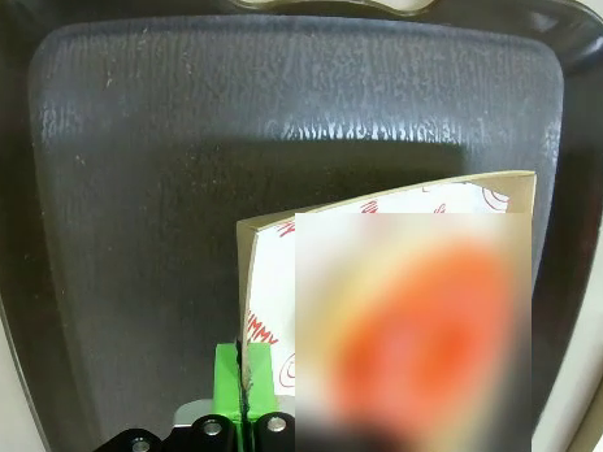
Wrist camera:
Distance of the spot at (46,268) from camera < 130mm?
No
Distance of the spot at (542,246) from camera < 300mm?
Yes
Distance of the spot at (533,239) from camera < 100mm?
No
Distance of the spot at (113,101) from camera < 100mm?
No
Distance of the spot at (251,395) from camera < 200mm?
Yes
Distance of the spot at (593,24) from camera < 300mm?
Yes
